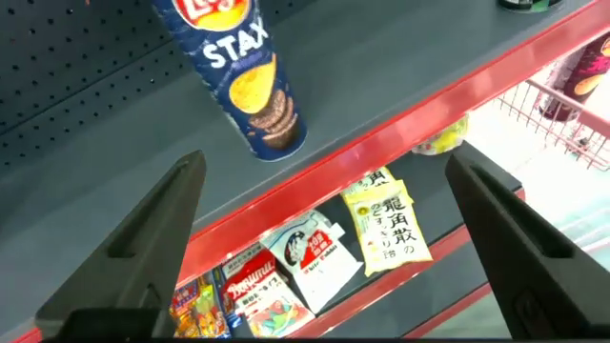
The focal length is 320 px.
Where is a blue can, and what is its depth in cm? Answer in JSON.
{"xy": [216, 28], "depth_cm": 21.2}
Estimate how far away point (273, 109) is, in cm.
27.1
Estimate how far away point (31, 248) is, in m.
0.359
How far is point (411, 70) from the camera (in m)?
0.330
